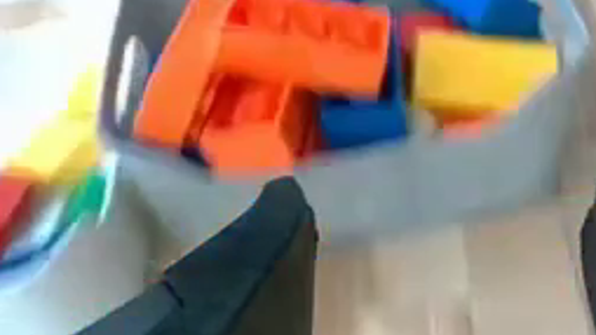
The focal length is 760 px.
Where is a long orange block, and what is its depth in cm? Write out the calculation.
Pixel: (303, 43)
Opposite edges: (225, 25), (388, 57)
Apparent span = √((388 − 225)² + (57 − 25)²) = 166 px
Actual span ≈ 6.6 cm
Distance = focal length × actual span / apparent span = 760 × 6.6 / 166 = 30.2 cm
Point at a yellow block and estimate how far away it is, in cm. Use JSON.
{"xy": [64, 151], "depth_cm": 36.4}
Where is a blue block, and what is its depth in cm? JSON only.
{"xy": [491, 10], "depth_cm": 34.5}
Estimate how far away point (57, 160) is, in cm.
36.0
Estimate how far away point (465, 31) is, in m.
0.359
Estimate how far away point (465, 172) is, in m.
0.310
